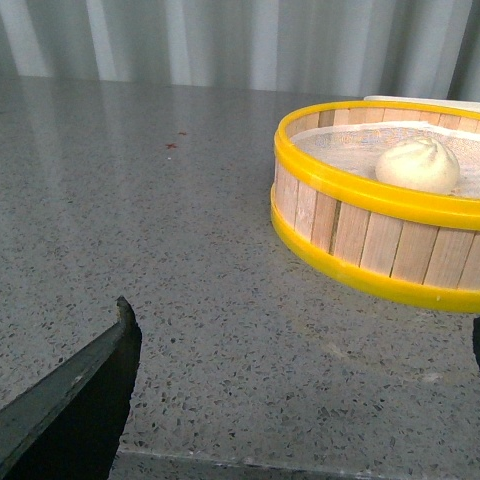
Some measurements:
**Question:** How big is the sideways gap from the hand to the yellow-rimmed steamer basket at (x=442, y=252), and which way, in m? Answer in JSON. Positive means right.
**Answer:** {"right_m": 0.083}

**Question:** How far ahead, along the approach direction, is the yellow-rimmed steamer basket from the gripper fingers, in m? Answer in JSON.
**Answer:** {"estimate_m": 0.101}

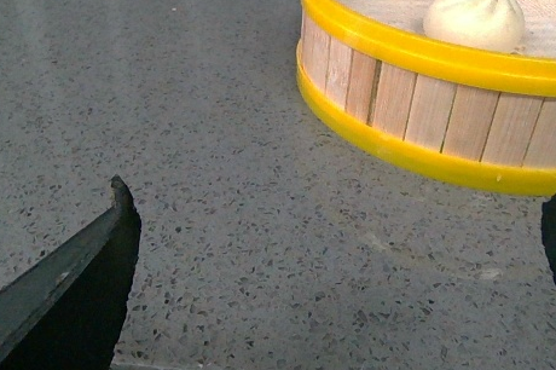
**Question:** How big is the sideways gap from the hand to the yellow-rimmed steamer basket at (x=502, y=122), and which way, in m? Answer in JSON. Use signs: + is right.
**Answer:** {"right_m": 0.082}

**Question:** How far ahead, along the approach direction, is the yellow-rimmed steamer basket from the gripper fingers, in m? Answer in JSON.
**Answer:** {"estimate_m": 0.101}

